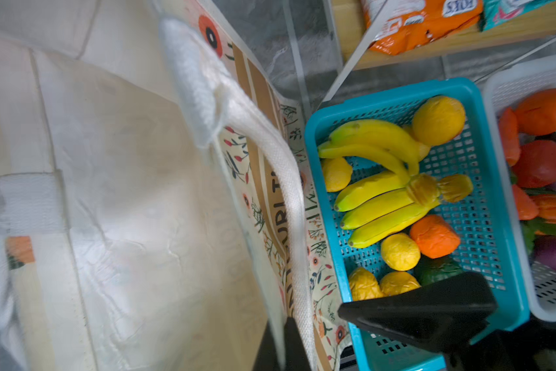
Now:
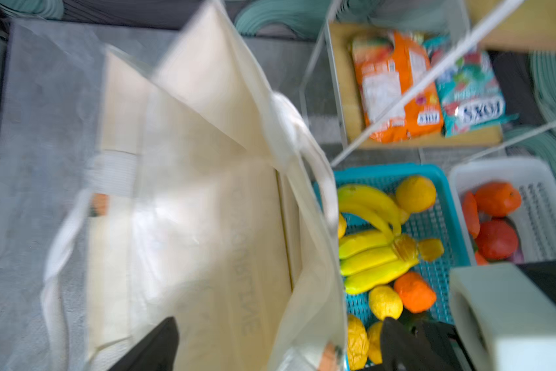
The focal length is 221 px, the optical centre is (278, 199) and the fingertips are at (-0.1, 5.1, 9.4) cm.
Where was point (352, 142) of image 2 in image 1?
[348, 61]
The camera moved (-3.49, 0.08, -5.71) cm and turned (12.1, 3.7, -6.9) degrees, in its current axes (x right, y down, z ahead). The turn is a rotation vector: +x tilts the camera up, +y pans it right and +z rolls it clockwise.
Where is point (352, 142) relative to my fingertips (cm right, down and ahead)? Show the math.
In image 1: (348, 61)
Lens distortion: small, but non-square pixels can throw off triangulation
Depth by eye ≈ 30.4 cm
Right of the camera ≈ 10.3 cm
Down from the camera ≈ -7.3 cm
Offset = (right, down, depth) - fingertips = (10.3, -7.3, 30.4) - (-0.1, 5.1, 9.4) = (10.4, -12.4, 21.0) cm
Is that point where the fingertips would close? no
